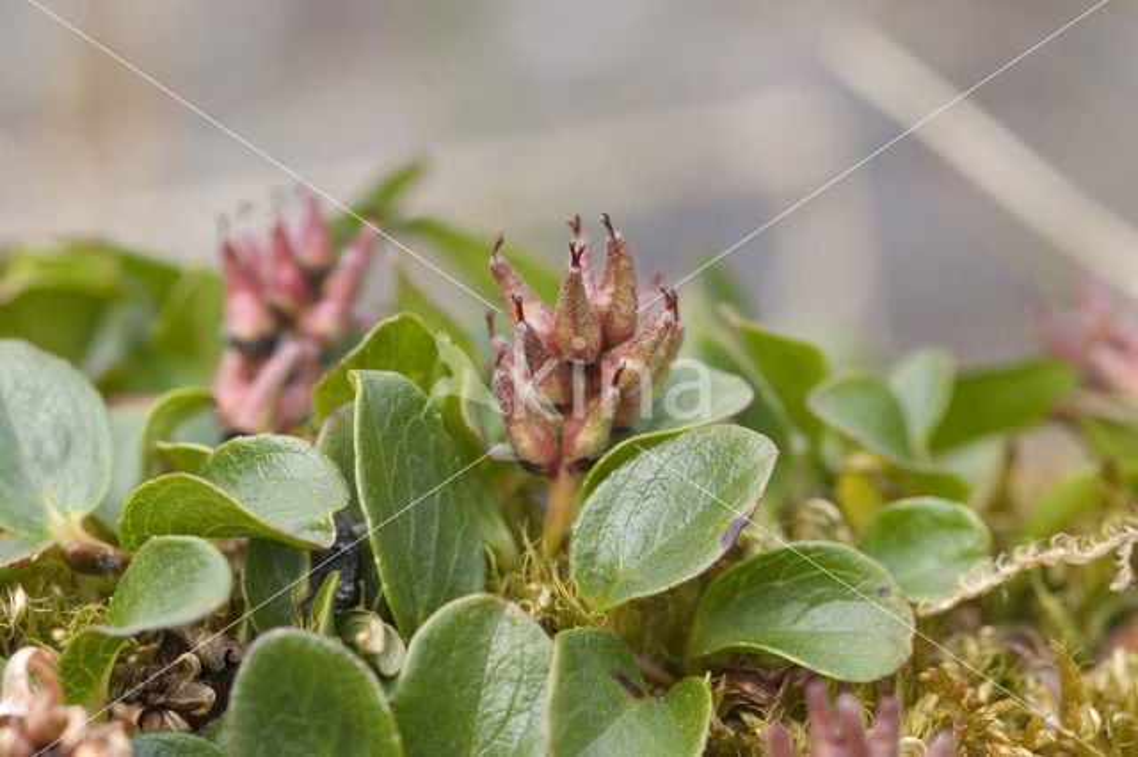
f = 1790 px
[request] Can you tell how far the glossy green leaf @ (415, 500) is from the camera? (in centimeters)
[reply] Looks like 9.0 centimeters.
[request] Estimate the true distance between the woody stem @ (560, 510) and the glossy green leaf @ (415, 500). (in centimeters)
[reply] Approximately 0.9 centimeters.
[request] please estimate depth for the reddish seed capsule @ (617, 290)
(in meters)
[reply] Its depth is about 0.092 meters.
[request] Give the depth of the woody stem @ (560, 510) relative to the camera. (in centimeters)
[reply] 9.6 centimeters.
